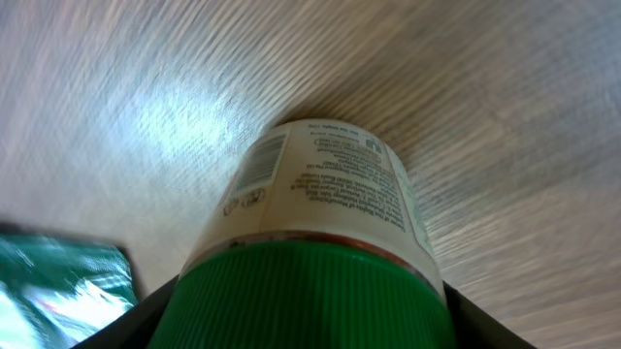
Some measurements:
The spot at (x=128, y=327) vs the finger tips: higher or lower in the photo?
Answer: lower
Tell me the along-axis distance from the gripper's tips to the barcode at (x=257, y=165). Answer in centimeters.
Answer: approx. 1.4 cm
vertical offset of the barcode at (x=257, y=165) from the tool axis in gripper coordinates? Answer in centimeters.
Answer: 3.4 cm up
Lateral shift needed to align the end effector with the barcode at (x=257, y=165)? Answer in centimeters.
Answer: 1.5 cm left
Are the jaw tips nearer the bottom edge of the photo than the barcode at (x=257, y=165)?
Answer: yes
